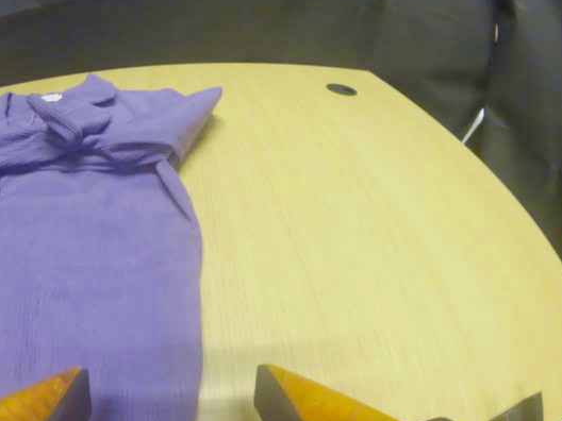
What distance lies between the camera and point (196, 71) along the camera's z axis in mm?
548

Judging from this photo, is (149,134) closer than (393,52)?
Yes

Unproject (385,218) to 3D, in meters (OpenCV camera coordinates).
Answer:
(0.098, 0.007, 0.305)

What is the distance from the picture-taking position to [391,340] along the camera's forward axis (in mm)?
211

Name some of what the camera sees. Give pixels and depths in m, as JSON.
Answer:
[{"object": "bare wooden table", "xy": [393, 240], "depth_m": 0.285}]

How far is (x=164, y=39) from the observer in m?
0.53

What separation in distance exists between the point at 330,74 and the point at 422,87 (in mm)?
223

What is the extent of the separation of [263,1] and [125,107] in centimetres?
35.5

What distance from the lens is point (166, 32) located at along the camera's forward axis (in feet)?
1.69

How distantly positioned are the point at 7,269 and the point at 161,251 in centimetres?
11.8

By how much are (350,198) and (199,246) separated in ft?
0.50

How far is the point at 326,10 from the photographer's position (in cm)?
55.6

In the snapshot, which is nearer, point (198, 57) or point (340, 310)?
point (340, 310)

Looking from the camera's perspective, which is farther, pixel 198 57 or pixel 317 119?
pixel 198 57

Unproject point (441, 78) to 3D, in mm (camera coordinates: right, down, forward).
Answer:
(373, -316, 637)

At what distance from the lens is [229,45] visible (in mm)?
568

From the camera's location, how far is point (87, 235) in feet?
0.74

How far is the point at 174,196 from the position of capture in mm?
264
